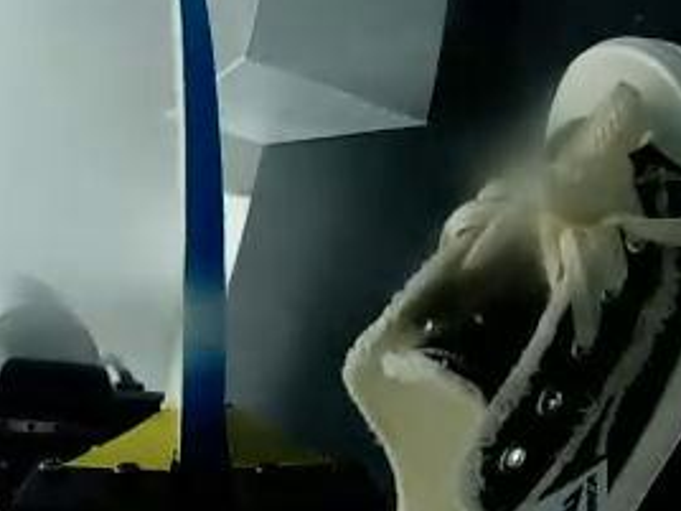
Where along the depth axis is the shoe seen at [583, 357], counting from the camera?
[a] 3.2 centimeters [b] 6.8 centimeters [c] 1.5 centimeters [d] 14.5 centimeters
[d] 14.5 centimeters
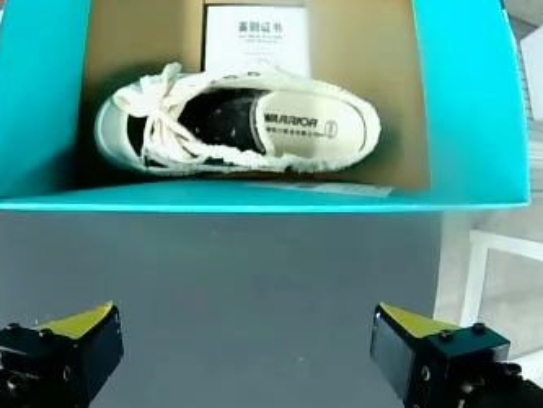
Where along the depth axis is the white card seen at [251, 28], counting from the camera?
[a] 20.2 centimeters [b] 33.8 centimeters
[b] 33.8 centimeters
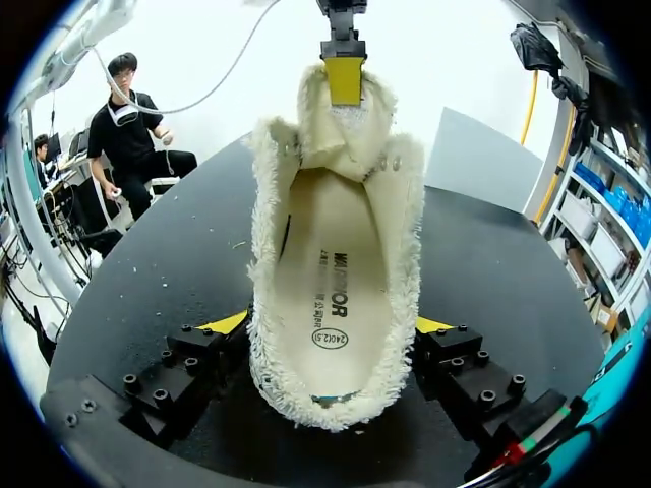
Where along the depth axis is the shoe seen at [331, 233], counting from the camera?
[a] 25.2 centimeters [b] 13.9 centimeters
[b] 13.9 centimeters
